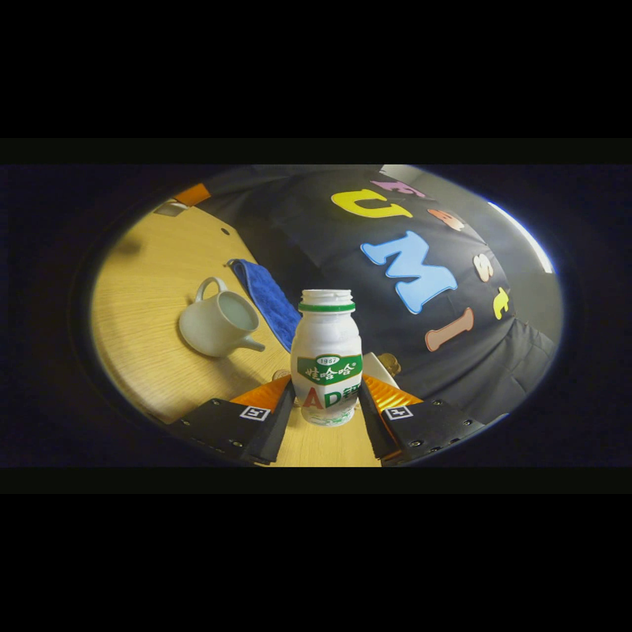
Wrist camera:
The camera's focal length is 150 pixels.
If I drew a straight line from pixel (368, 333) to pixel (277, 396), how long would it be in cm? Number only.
47.8

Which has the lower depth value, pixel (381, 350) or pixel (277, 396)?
pixel (277, 396)

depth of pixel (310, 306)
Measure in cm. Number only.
9.7

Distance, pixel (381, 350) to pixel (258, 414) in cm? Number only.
55.4

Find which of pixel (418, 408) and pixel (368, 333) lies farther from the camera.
pixel (368, 333)

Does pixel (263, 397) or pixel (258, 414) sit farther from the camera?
pixel (263, 397)

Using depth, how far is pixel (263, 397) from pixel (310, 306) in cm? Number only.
8.4

